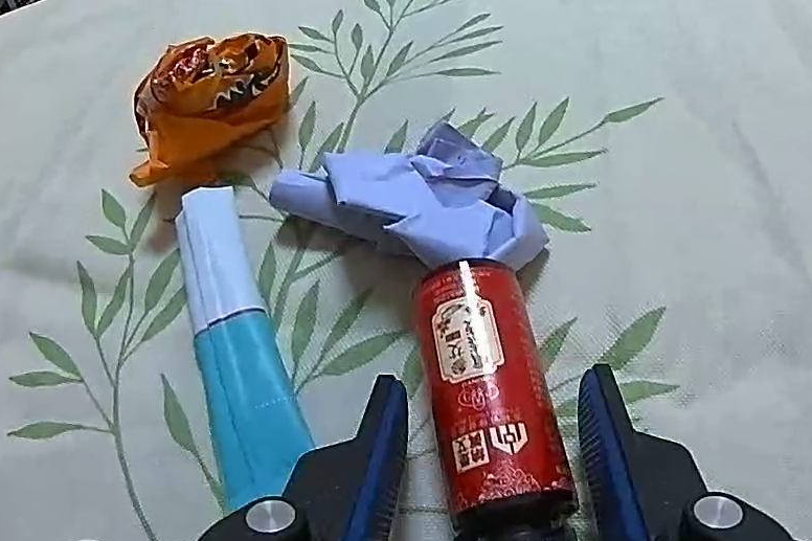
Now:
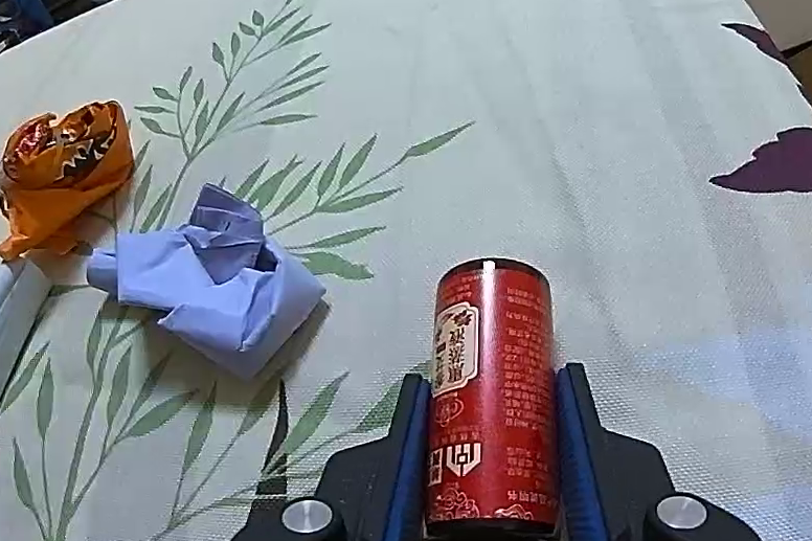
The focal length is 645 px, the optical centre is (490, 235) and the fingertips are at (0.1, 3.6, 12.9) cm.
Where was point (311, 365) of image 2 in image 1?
[535, 309]
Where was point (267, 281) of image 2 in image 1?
[501, 217]
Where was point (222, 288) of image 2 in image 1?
[457, 215]
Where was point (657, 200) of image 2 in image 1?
out of view
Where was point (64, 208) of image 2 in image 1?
[209, 140]
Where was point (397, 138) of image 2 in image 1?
[589, 103]
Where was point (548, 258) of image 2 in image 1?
[751, 228]
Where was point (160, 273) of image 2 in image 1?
[388, 190]
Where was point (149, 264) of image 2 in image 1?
[375, 178]
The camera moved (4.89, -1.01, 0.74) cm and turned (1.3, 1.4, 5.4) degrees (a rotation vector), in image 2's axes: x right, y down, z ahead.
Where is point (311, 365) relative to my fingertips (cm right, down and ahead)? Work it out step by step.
Same point in image 1: (535, 309)
Lens distortion: small
Corrected for the turn = (535, 309) rotated by (-1.3, -1.4, -5.4) degrees = (527, 320)
Shift in x = 527 - 311 = 216 px
Pixels from centre = 527 - 490 = 37 px
Depth = (focal length · move right - pixels from centre · move ahead) / shift = (645 · 4.89 - 37 · 0.74) / 216 = (3154.05 - 27.38) / 216 = 3126.67 / 216 = 14.5 cm
Right of the camera ≈ -4.2 cm
Down from the camera ≈ 3.0 cm
From the fingertips = (right, down, depth) - fingertips = (-4.2, 3.0, 14.5) - (0.1, 3.6, 12.9) = (-4.3, -0.6, 1.6) cm
Is that point where the fingertips would close? no
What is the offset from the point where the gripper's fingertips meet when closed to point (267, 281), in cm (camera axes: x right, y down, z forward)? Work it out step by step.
Same point in image 1: (501, 217)
Lens distortion: small
Corrected for the turn = (501, 217) rotated by (-1.3, -1.4, -5.4) degrees = (484, 231)
Shift in x = 484 - 267 = 217 px
Pixels from centre = 484 - 490 = -6 px
Depth = (focal length · move right - pixels from centre · move ahead) / shift = (645 · 4.89 - (-6) · 0.74) / 217 = (3154.05 - (-4.44)) / 217 = 3158.49 / 217 = 14.6 cm
Right of the camera ≈ -5.2 cm
Down from the camera ≈ 1.1 cm
From the fingertips = (right, down, depth) - fingertips = (-5.2, 1.1, 14.6) - (0.1, 3.6, 12.9) = (-5.3, -2.5, 1.7) cm
Is that point where the fingertips would close? no
